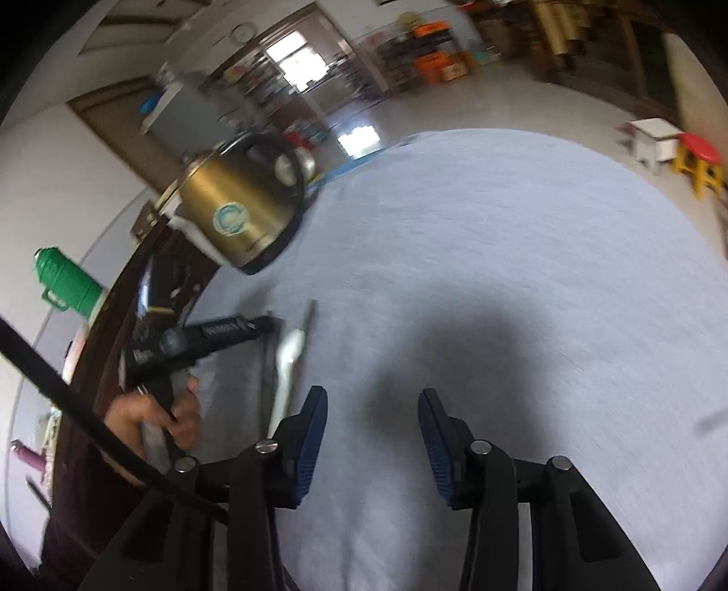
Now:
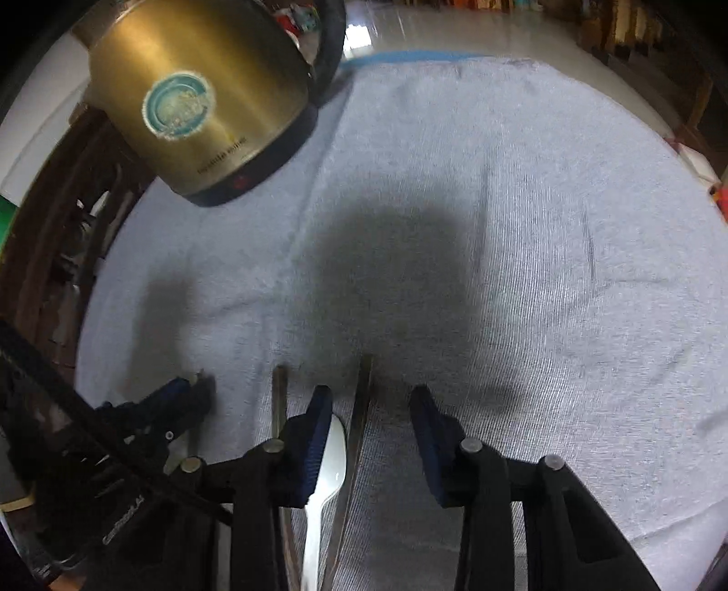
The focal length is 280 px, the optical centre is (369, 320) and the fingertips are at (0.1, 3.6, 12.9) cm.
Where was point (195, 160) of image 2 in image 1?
[243, 245]
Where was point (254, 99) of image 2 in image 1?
[266, 213]
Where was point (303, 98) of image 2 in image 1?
[291, 209]
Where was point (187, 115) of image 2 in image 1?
[236, 223]
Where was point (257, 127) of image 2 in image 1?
[271, 227]
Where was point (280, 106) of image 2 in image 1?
[280, 215]
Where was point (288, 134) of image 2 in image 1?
[287, 228]
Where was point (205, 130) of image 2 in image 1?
[246, 230]
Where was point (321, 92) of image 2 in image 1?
[300, 204]
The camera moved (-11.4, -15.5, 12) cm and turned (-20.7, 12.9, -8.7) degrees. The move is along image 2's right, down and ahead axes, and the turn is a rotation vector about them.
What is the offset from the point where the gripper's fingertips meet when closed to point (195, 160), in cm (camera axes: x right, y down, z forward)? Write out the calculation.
Same point in image 1: (243, 245)
Lens distortion: too large to triangulate
Depth by eye ≈ 15.5 cm
Right of the camera ≈ -13.1 cm
Down from the camera ≈ -12.1 cm
Offset = (right, down, depth) − fingertips = (-13.1, -12.1, 15.5) − (0.1, 3.6, 12.9) = (-13.2, -15.7, 2.6) cm
If I closed now, would that point be between the fingertips? no
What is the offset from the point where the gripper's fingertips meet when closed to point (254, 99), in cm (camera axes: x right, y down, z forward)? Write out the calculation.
Same point in image 1: (266, 213)
Lens distortion: too large to triangulate
Depth by eye ≈ 14.0 cm
Right of the camera ≈ -8.2 cm
Down from the camera ≈ -15.8 cm
Offset = (right, down, depth) − fingertips = (-8.2, -15.8, 14.0) − (0.1, 3.6, 12.9) = (-8.3, -19.4, 1.1) cm
If I closed now, would that point be between the fingertips? no
